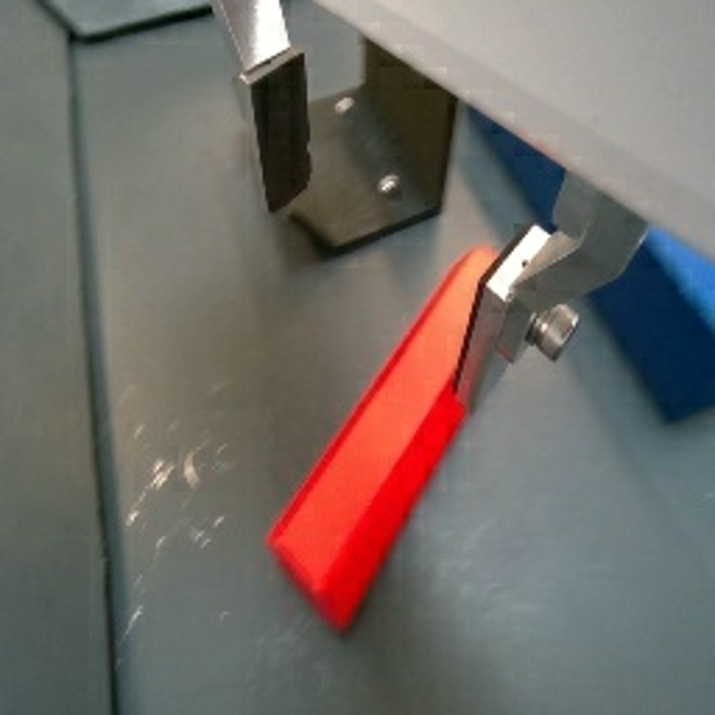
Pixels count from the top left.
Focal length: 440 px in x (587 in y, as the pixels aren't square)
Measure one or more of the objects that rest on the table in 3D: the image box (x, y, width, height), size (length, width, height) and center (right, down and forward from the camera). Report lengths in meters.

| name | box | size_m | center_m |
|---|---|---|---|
| red block | [268, 249, 229, 379] | [0.149, 0.036, 0.037] | [0.025, 0.022, 0.202] |

